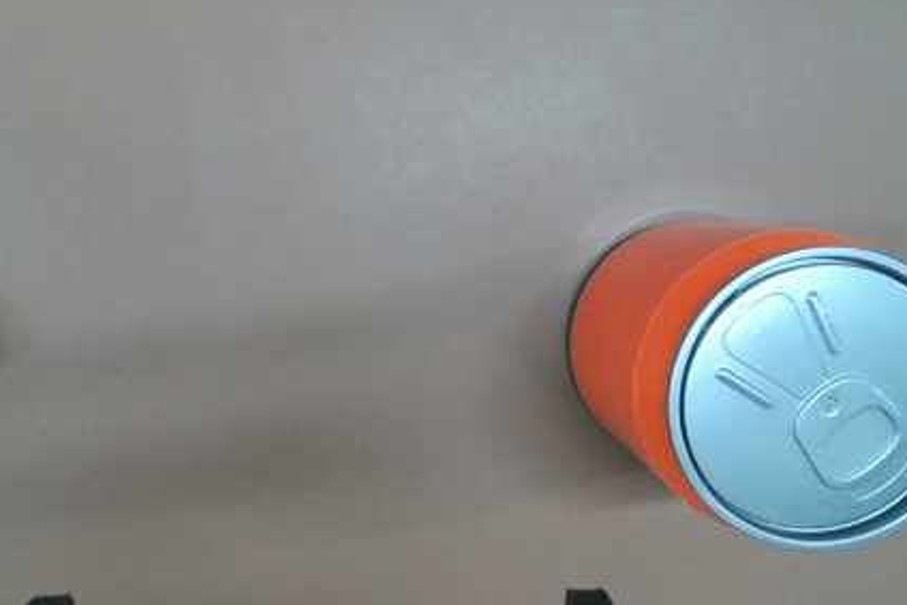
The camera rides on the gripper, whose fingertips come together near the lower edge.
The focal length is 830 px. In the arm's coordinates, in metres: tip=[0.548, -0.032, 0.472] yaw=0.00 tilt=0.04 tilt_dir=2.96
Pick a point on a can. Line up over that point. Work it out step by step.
Can: pixel (769, 385)
Going straight down, the gripper lands at: (381, 312)
Error right in the picture ≈ 0.210 m
Error up in the picture ≈ -0.018 m
Picture right, in the arm's axes = (cos(yaw), sin(yaw)) = (cos(0.00), sin(0.00)) = (1.000, 0.000)
Picture up, in the arm's axes = (-sin(yaw), cos(yaw)) = (0.000, 1.000)
Move = error right · picture right + error up · picture up = 0.210 · (1.000, 0.000) + (-0.018) · (0.000, 1.000) = (0.210, -0.018) m
Target = tip + move = (0.548, -0.032) + (0.210, -0.018) = (0.758, -0.050) m
Distance to move = √(0.210² + (-0.018)²) = 0.211 m
Lined up before the move (within 0.02 m)? 0.211 ≥ 0.02, so no
